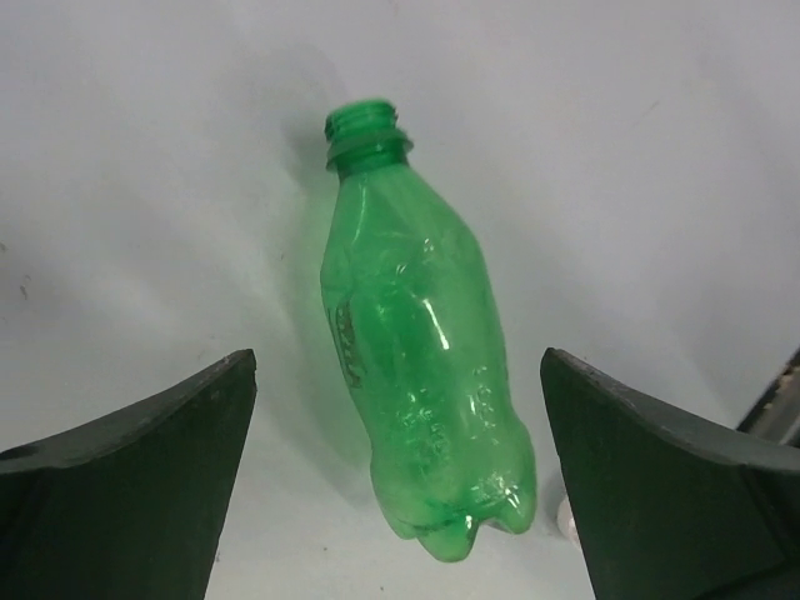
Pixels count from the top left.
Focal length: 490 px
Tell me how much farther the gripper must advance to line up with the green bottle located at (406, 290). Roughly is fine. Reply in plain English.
It's 2 centimetres.
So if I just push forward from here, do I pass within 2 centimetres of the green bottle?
Yes.
